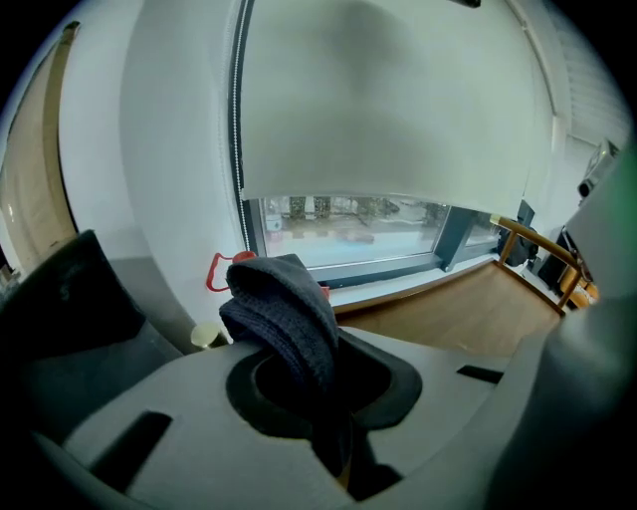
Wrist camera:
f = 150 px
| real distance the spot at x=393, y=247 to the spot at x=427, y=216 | 25 centimeters. |
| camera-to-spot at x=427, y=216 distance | 67 centimeters. |
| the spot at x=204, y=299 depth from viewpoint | 15 centimeters. |
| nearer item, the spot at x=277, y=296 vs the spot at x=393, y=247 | The spot at x=277, y=296. |
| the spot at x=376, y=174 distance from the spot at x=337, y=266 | 41 centimeters. |
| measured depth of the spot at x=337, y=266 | 63 centimeters. |
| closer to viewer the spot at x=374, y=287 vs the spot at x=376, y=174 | The spot at x=376, y=174. |
